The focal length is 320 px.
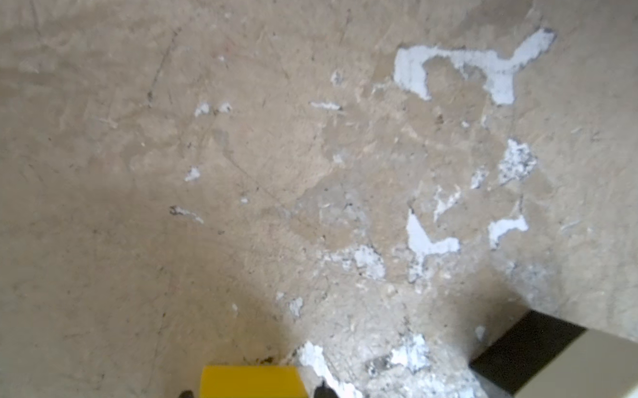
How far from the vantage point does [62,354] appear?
87 mm

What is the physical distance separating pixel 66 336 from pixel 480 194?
0.148 m

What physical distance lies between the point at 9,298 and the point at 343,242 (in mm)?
109

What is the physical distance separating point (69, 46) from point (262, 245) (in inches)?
3.31

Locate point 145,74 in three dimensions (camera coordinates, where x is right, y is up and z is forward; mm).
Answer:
(-55, 37, 97)

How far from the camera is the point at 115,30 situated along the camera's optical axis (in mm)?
95

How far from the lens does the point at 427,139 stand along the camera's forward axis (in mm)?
123

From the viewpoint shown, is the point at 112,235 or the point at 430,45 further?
the point at 430,45

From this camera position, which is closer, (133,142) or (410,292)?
(133,142)

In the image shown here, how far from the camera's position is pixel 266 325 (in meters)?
0.105

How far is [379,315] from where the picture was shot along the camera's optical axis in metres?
0.116

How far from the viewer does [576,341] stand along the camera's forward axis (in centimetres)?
11.2

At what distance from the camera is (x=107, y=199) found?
0.303 ft

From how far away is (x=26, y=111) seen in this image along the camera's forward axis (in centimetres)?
8.7

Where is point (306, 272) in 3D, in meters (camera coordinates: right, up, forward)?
(-0.005, -0.024, 0.110)

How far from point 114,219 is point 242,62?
0.208 feet

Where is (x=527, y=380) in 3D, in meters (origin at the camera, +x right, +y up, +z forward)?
(0.063, -0.053, 0.109)

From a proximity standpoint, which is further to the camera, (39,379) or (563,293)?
(563,293)

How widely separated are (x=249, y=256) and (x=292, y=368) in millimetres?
38

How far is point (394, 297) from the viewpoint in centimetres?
11.8
